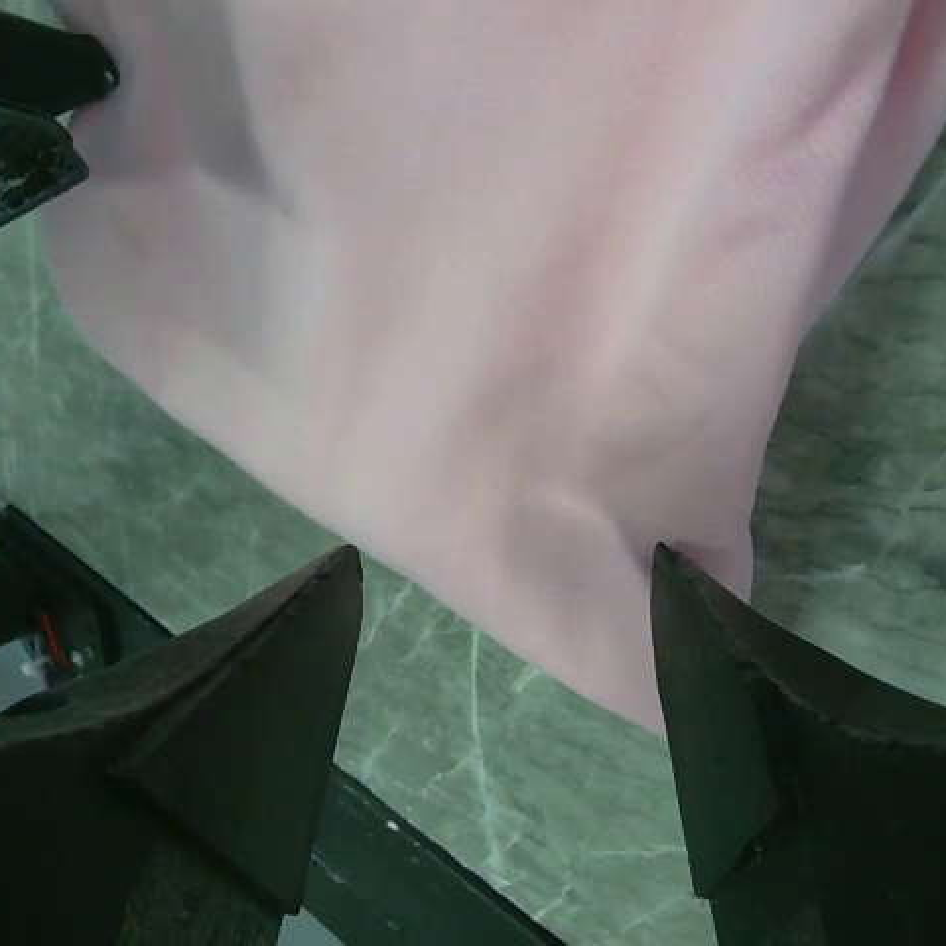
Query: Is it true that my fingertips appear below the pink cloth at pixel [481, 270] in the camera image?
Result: yes
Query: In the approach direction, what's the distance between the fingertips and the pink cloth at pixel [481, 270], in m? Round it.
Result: 0.05
